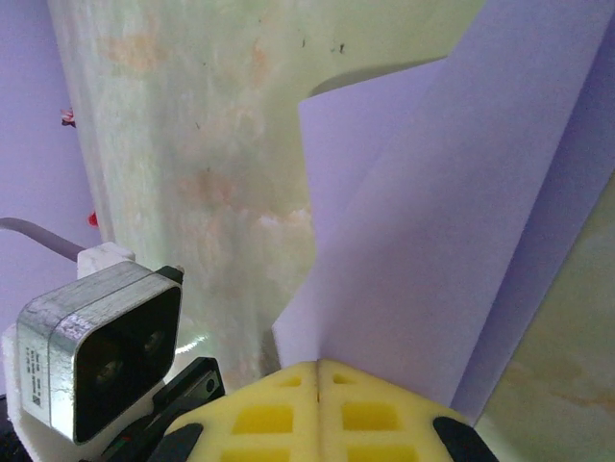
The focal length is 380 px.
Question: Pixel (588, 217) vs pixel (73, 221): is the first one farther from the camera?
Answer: Nope.

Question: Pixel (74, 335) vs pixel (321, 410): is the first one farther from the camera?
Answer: Yep.

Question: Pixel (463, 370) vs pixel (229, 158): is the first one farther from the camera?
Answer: Nope.

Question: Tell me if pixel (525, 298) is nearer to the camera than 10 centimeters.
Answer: Yep.

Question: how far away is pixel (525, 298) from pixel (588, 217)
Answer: It's about 1.9 centimeters.

